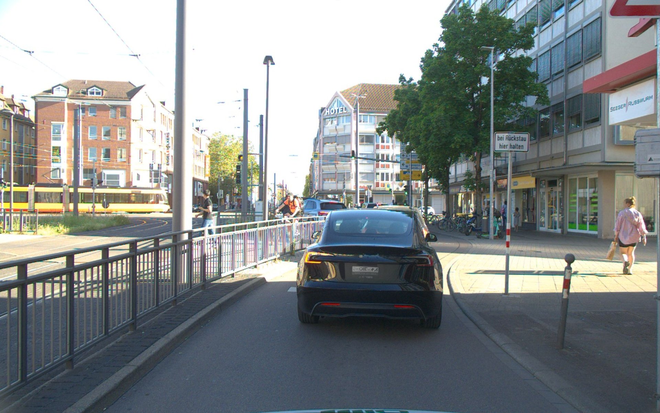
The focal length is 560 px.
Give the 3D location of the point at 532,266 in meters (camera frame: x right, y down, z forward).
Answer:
(4.97, 1.52, 14.00)

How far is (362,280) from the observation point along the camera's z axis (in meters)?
6.39

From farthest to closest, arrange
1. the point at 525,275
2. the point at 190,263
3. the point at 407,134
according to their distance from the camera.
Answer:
1. the point at 407,134
2. the point at 525,275
3. the point at 190,263

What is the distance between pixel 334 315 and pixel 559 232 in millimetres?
26506

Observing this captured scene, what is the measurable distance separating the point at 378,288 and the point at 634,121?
5.56 meters

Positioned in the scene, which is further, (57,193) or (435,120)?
(57,193)

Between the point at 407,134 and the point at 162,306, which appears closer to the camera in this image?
the point at 162,306

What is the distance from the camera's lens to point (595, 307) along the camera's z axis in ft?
27.1

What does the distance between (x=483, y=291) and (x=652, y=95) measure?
4006 millimetres

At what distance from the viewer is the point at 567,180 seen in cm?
2925

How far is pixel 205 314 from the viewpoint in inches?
278

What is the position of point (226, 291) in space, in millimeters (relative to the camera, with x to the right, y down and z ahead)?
(-1742, 1347, 8854)

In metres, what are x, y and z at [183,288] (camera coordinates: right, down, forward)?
(-2.10, 1.12, 7.65)

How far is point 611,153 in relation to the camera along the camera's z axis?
2559 cm

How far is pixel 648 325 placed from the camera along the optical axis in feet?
22.8

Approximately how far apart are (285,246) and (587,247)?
1318 cm

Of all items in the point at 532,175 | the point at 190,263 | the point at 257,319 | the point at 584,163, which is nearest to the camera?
the point at 257,319

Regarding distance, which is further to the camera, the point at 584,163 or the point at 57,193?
the point at 57,193

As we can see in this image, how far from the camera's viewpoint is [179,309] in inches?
285

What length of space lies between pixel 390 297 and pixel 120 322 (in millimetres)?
2894

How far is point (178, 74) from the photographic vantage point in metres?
9.73

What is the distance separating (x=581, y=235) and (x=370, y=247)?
76.8 feet

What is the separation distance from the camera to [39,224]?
1071 inches
